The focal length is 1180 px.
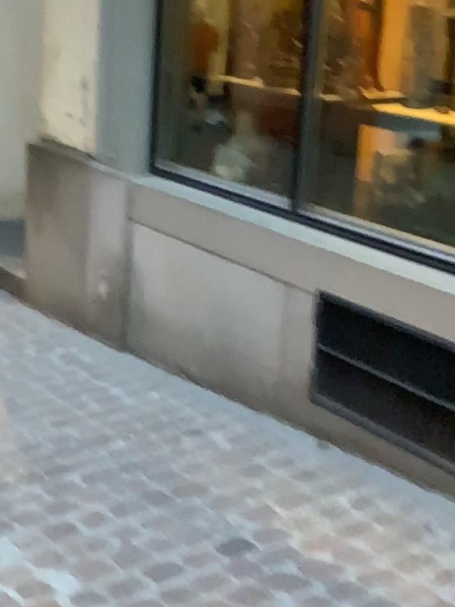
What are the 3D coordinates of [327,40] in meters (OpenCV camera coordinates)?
(0.34, -0.90, 4.03)

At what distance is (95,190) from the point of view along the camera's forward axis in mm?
4450

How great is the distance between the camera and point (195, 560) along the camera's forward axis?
9.06 ft

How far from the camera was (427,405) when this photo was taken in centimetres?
316

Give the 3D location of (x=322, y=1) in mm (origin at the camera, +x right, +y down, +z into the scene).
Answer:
(328, -1043, 4062)

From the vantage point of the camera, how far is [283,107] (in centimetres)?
394

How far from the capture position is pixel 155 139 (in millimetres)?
4283

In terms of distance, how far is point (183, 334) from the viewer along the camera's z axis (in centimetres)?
408

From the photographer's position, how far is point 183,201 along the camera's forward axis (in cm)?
402

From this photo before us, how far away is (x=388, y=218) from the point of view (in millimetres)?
3546

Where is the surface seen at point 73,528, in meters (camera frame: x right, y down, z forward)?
(-0.38, 0.55, 2.93)

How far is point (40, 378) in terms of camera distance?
410 cm
